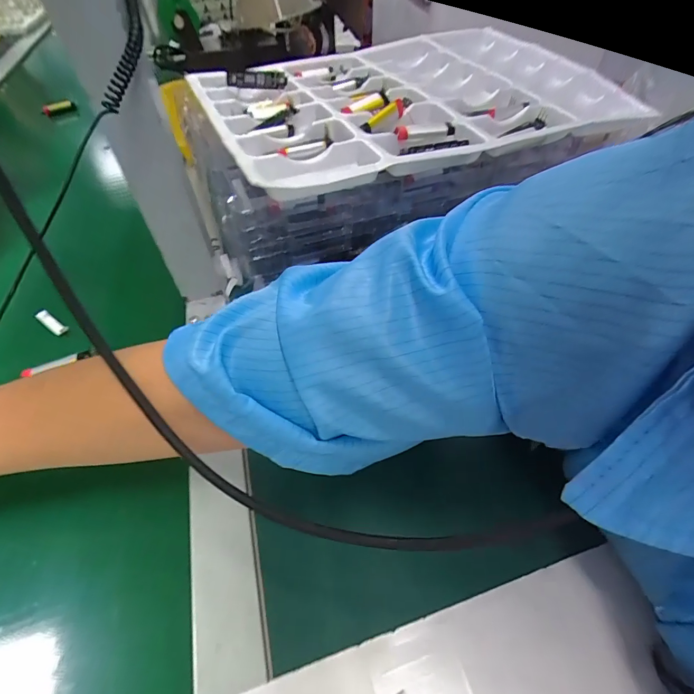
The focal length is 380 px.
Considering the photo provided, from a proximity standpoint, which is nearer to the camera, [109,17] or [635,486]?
[635,486]

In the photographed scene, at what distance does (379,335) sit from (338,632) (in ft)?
0.590

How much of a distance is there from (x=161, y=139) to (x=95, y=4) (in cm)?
7.4

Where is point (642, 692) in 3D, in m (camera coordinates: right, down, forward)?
(0.156, 0.183, 0.199)

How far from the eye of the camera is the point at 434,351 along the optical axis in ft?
0.564

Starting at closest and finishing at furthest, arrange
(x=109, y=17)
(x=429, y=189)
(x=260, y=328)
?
(x=260, y=328)
(x=109, y=17)
(x=429, y=189)

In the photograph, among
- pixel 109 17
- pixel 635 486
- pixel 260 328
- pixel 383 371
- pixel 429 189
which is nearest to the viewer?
pixel 635 486

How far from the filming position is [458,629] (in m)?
0.219

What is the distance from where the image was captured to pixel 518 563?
0.788ft

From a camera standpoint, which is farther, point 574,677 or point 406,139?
point 406,139

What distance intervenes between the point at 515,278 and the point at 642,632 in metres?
0.221

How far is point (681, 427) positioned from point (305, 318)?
148 mm

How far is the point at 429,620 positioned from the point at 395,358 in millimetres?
166

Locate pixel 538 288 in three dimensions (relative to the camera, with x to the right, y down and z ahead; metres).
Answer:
(0.075, -0.023, 0.148)

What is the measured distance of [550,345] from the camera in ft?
0.496

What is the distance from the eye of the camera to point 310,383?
178mm

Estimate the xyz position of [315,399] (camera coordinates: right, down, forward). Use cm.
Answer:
(-1.5, 2.5, 18.0)

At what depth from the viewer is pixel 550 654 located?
21.2cm

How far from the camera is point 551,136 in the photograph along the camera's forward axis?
1.211 ft

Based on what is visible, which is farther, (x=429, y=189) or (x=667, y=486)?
(x=429, y=189)

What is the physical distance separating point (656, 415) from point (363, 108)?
0.394 m

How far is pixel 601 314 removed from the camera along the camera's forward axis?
5.44 inches

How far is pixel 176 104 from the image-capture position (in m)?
0.492
